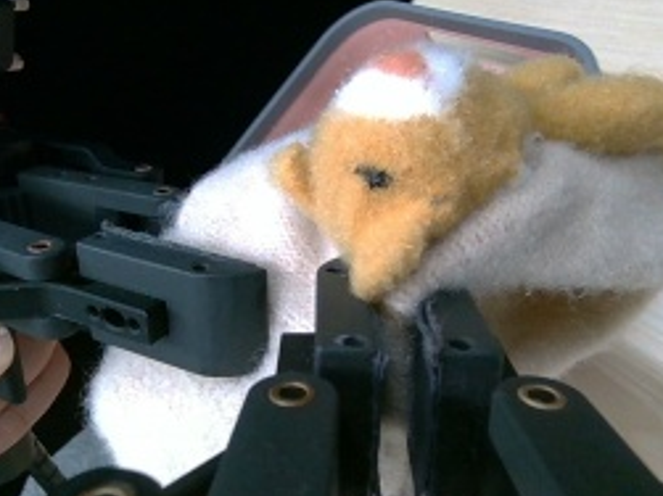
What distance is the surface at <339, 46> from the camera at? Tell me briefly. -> The camera sees the surface at <339, 46> at a depth of 37.0 centimetres.
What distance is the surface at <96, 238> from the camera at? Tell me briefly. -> The camera sees the surface at <96, 238> at a depth of 12.2 centimetres.
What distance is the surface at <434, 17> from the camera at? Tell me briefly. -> The camera sees the surface at <434, 17> at a depth of 31.7 centimetres.
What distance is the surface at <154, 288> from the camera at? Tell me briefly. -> The camera sees the surface at <154, 288> at a depth of 11.5 centimetres.
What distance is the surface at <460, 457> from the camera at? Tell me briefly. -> The camera sees the surface at <460, 457> at a depth of 7.6 centimetres.
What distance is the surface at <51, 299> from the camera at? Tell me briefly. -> The camera sees the surface at <51, 299> at a depth of 11.6 centimetres.
